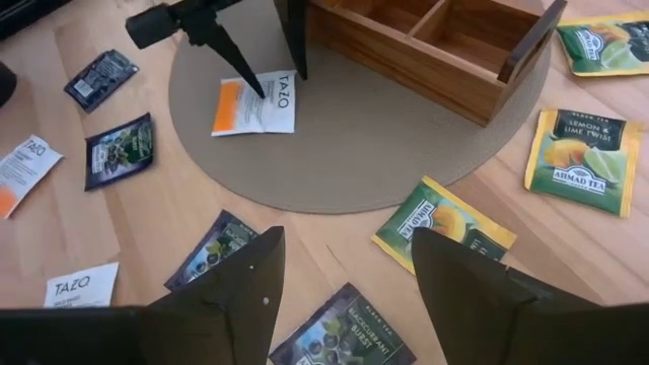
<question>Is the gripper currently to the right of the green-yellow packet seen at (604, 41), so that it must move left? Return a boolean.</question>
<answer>False</answer>
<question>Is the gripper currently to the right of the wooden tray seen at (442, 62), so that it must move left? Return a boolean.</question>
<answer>False</answer>
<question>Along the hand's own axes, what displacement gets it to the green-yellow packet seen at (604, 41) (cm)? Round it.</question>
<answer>Right: 22 cm, up: 7 cm, forward: 20 cm</answer>
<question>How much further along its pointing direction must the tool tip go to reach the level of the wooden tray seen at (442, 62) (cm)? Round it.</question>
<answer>Around 16 cm</answer>
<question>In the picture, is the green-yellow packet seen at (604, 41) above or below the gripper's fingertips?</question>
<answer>Above</answer>
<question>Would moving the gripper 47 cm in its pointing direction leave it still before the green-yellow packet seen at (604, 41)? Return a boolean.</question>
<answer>False</answer>
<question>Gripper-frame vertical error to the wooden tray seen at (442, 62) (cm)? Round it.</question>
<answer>Up: 6 cm</answer>
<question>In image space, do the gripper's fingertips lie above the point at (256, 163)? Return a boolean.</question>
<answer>False</answer>
